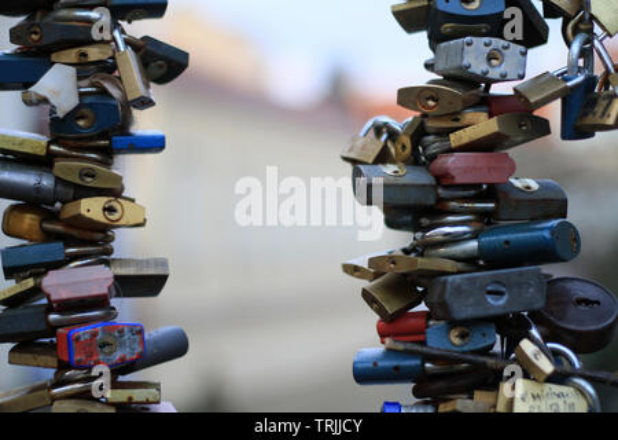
Between the red padlock seen at x=100, y=344 and the padlock seen at x=517, y=245, the distance is 20 centimetres.
The range from the camera to the red padlock seen at x=100, y=344 is 54 centimetres.
The distance between the camera and the padlock shackle seen at x=578, y=54 comes out to 54 centimetres.
The estimated depth of the padlock seen at x=517, y=245 from the camera is 53 centimetres.
The padlock body seen at x=486, y=293 lies at roughly 53 centimetres from the camera.
